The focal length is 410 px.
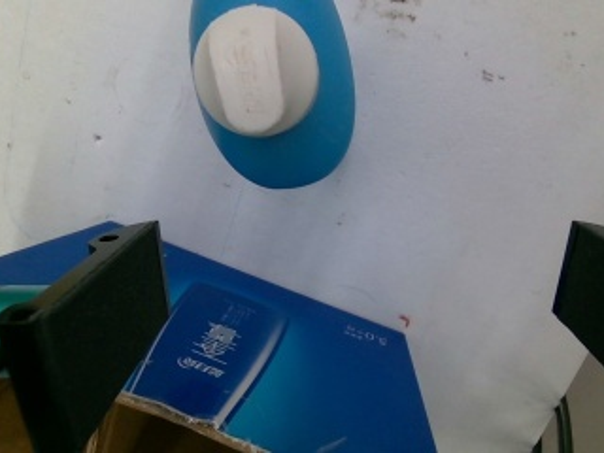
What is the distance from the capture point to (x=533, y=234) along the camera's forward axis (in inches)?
11.55

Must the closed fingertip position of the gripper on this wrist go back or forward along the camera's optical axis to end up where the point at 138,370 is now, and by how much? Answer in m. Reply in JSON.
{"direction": "forward", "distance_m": 0.066}

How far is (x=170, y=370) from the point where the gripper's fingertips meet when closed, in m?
0.122

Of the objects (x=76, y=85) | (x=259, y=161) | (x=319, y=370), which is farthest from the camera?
(x=76, y=85)

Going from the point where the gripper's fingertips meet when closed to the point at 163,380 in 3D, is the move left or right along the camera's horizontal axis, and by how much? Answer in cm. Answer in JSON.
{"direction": "left", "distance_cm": 7.5}

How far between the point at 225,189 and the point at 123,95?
0.323 ft

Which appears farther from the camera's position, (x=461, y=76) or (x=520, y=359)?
(x=520, y=359)

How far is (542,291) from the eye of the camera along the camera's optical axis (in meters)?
0.302

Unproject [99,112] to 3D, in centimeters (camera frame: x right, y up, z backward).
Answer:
(-14.7, 8.3, -30.6)

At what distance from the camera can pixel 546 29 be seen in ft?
0.863

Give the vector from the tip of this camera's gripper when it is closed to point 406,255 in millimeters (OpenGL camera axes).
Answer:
(63, -20, -196)

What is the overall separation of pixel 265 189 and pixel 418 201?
0.113 m

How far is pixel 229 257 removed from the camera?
0.320m

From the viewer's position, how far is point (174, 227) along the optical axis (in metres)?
0.319

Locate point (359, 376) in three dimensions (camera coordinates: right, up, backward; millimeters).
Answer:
(34, -87, -236)

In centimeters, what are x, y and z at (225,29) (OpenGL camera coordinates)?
(-1.8, 4.7, -9.9)

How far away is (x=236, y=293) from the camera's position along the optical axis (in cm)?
28.0

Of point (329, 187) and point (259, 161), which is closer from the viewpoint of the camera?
point (259, 161)

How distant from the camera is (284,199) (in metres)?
0.306

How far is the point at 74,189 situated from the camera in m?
0.321

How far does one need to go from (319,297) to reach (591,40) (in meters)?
0.261

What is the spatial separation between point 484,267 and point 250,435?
0.216 meters

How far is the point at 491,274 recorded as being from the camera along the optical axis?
30.3 cm

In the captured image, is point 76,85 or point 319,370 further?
point 76,85

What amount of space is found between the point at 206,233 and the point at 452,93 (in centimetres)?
20.5

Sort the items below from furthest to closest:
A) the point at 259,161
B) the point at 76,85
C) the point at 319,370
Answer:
1. the point at 76,85
2. the point at 319,370
3. the point at 259,161

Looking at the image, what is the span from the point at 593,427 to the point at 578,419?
0.011m
